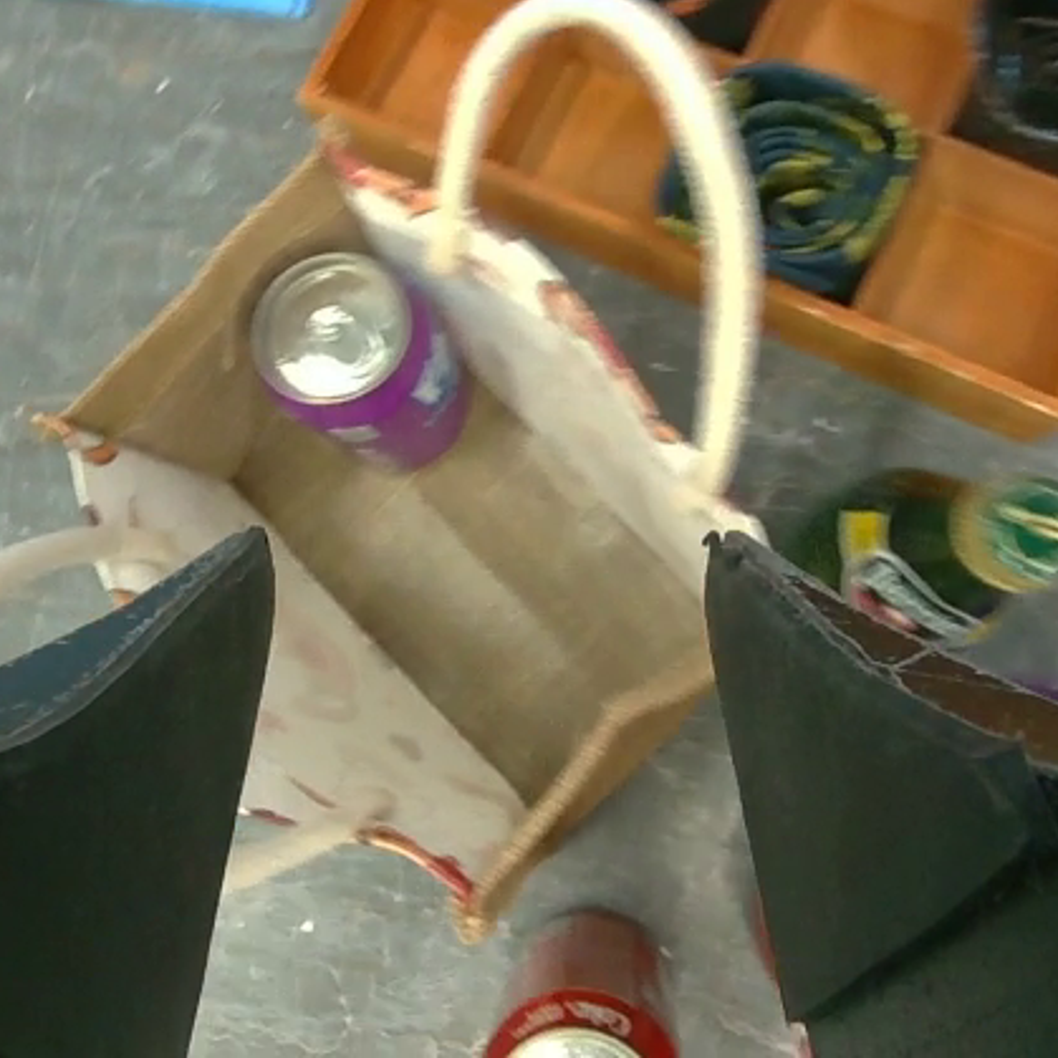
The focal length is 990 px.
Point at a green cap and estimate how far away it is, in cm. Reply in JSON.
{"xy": [1021, 529], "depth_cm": 22.9}
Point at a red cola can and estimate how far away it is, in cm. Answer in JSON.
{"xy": [584, 996], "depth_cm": 30.0}
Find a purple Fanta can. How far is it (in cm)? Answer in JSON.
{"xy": [354, 349], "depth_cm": 33.5}
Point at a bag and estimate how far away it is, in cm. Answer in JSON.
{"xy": [488, 630], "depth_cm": 42.2}
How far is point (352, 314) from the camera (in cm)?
33.8
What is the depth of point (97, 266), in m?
0.481
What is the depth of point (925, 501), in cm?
28.2
